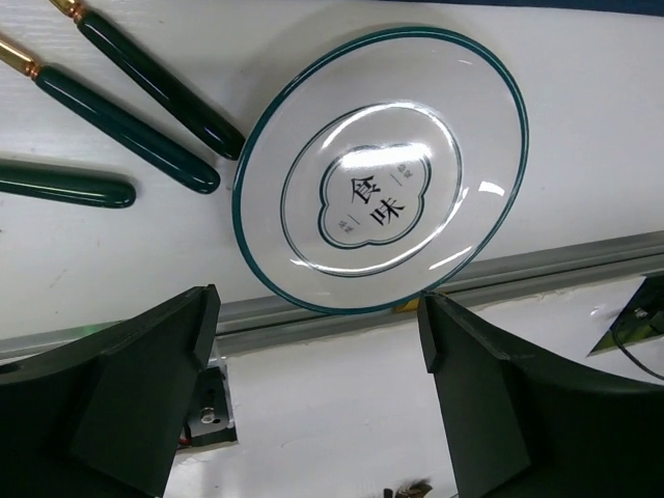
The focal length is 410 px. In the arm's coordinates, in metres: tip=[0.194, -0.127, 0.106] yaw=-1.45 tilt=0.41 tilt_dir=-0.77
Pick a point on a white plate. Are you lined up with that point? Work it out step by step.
White plate: pixel (381, 168)
Spot straight below the gripper: (267, 186)
Gap right in the picture ≈ 0.067 m
Gap up in the picture ≈ 0.000 m
Picture right, in the arm's axes = (cos(yaw), sin(yaw)) = (cos(-1.45), sin(-1.45)) = (0.121, -0.993)
Picture up, in the arm's axes = (-sin(yaw), cos(yaw)) = (0.993, 0.121)
Move = gap right × picture right + gap up × picture up = 0.067 × (0.121, -0.993) + 0.000 × (0.993, 0.121) = (0.008, -0.067) m
Target = tip + move = (0.194, -0.127) + (0.008, -0.067) = (0.202, -0.194) m
Length of the move = √(0.008² + (-0.067)²) = 0.067 m
Lined up (within 0.02 m)? 0.067 ≥ 0.02, so no
